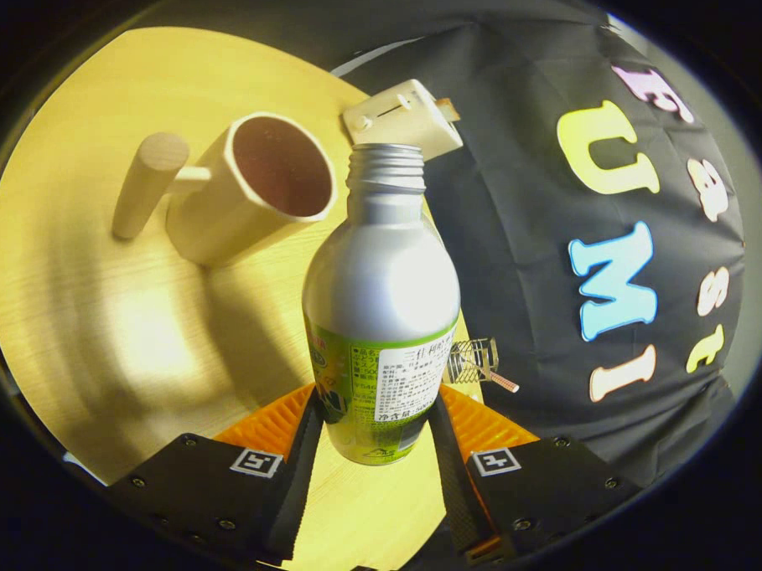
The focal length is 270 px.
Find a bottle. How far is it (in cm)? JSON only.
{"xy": [380, 303], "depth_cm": 8.1}
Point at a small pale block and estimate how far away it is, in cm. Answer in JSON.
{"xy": [403, 117], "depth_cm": 37.2}
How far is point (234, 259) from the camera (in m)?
0.208
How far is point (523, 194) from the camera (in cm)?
62.6
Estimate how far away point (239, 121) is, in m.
0.127
